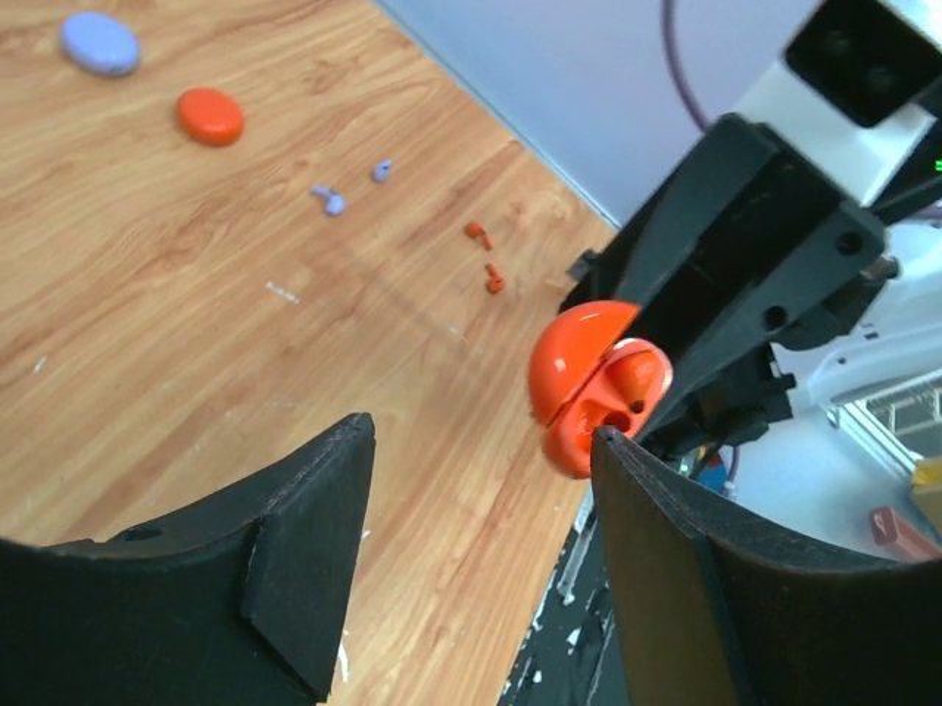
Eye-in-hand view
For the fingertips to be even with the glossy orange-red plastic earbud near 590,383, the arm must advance 1.8 centimeters.
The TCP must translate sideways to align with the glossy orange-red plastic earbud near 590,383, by 3.2 centimeters to the right.
